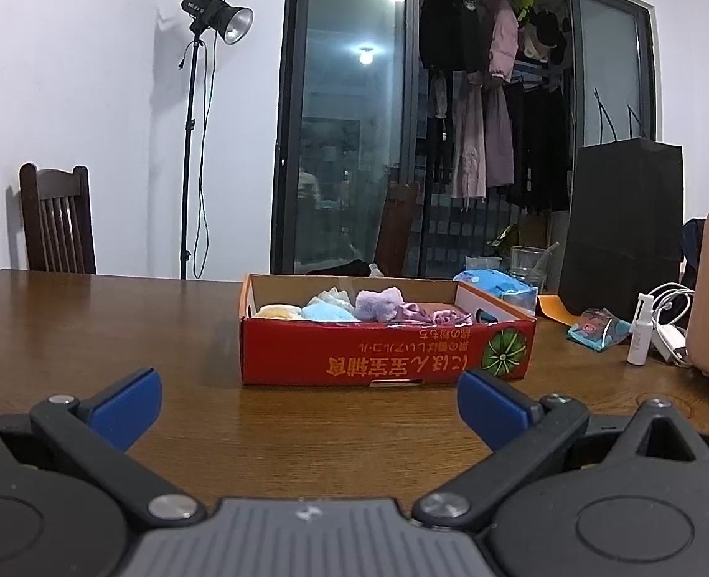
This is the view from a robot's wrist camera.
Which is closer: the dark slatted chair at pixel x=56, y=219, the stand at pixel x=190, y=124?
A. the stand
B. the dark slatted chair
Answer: B
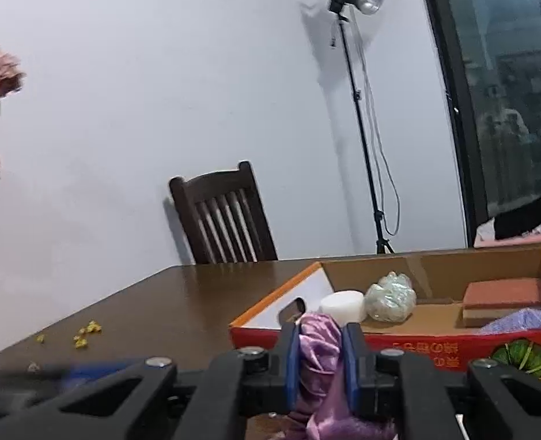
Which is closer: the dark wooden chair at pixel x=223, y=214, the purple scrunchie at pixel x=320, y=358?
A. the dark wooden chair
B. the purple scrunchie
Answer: B
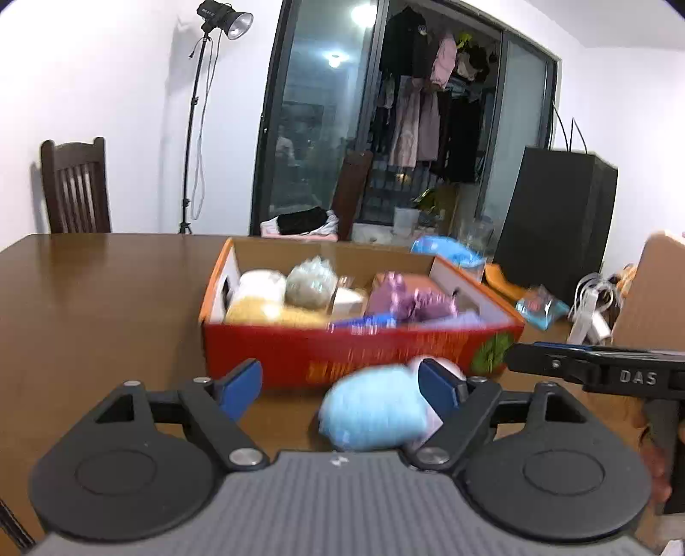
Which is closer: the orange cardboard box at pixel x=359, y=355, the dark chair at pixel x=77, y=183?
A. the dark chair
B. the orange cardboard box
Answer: B
